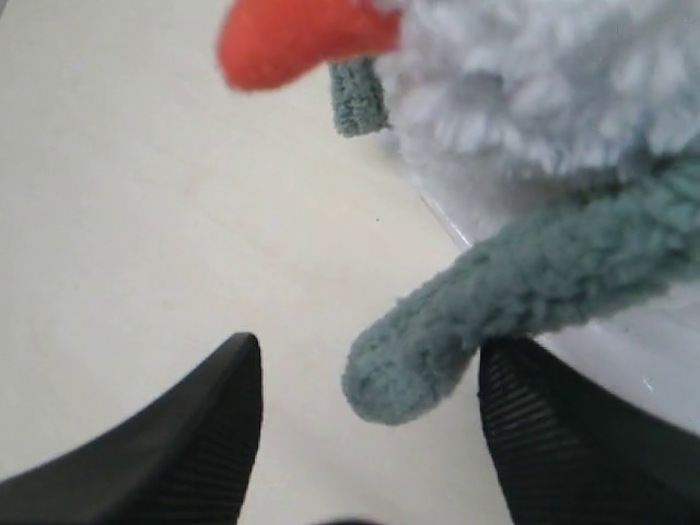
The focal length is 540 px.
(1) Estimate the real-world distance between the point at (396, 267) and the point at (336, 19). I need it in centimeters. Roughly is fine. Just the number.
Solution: 18
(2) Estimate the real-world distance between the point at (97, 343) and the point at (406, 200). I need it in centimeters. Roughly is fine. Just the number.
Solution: 23
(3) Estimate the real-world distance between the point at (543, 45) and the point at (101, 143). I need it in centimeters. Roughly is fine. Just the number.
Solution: 40
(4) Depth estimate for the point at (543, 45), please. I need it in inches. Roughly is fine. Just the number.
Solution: 3
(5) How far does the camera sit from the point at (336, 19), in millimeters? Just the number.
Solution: 77
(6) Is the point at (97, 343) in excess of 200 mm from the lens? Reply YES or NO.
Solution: YES
